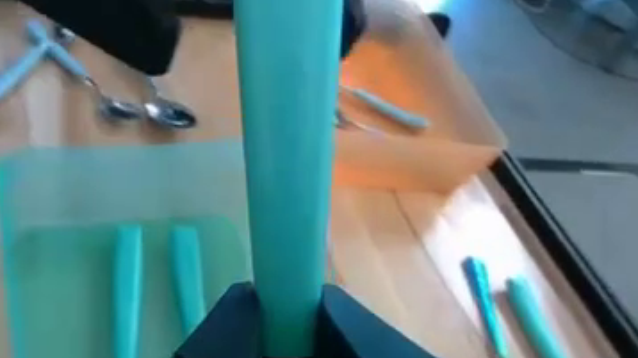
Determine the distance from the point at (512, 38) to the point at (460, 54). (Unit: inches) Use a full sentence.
As the crow flies, the point at (512, 38) to the point at (460, 54) is 18.2 in.
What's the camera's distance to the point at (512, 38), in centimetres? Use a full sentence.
Seen from the camera, the point at (512, 38) lies at a depth of 304.9 cm.
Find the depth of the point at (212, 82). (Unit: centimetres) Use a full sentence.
In camera coordinates, the point at (212, 82) has a depth of 56.4 cm.
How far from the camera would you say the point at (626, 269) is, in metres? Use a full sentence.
From the viewpoint of this photo, the point at (626, 269) is 2.050 m away.
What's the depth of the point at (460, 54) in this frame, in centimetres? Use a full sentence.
The camera is separated from the point at (460, 54) by 273.8 cm.
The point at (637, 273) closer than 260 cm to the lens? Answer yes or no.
yes
